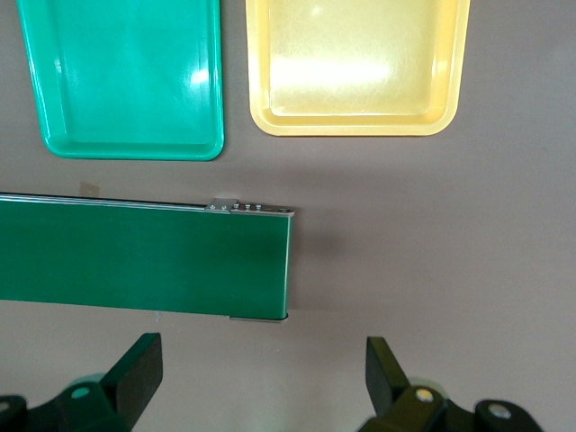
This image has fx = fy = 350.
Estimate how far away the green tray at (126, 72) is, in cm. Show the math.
True size ≈ 25.3 cm
Edge pixels: (31, 80), (221, 80)
Size in the image = 221 - 31 = 190 px
Depth = focal length × true size / size in the image = 350 × 25.3 / 190 = 46.6 cm
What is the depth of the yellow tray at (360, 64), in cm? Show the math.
True size ≈ 26.6 cm
Edge pixels: (248, 68), (462, 68)
Size in the image = 462 - 248 = 214 px
Depth = focal length × true size / size in the image = 350 × 26.6 / 214 = 43.5 cm
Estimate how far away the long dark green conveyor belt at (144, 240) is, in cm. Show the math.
True size ≈ 15.4 cm
Edge pixels: (140, 309), (147, 202)
Size in the image = √((147 - 140)² + (309 - 202)²) = 107 px
Depth = focal length × true size / size in the image = 350 × 15.4 / 107 = 50.4 cm
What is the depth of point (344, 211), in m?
0.51
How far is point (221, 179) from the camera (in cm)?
50.7
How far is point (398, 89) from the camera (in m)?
0.46
